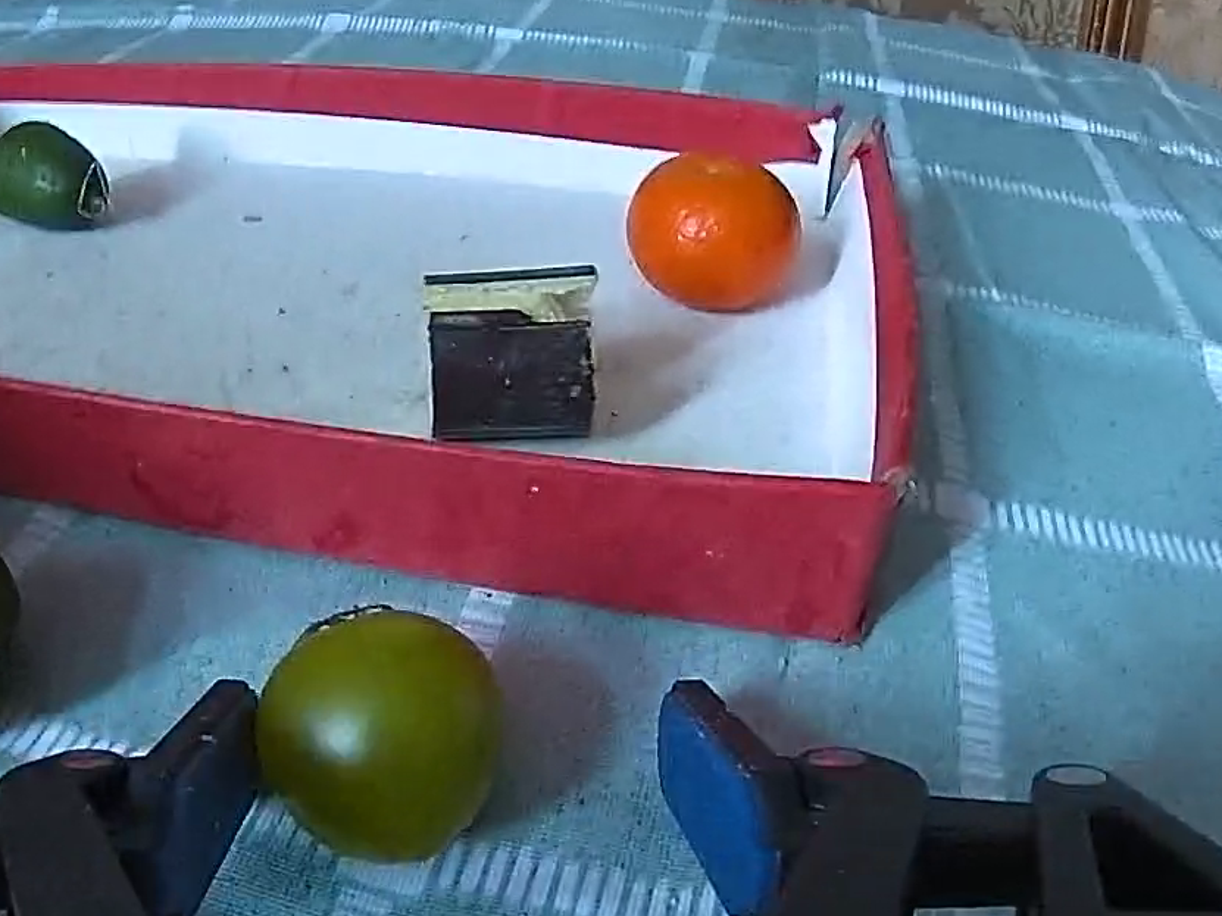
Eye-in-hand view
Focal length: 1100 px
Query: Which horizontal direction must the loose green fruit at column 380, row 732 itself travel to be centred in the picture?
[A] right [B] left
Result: A
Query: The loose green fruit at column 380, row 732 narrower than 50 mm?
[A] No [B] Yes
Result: B
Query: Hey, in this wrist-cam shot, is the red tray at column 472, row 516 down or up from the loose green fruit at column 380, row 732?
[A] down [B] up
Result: B
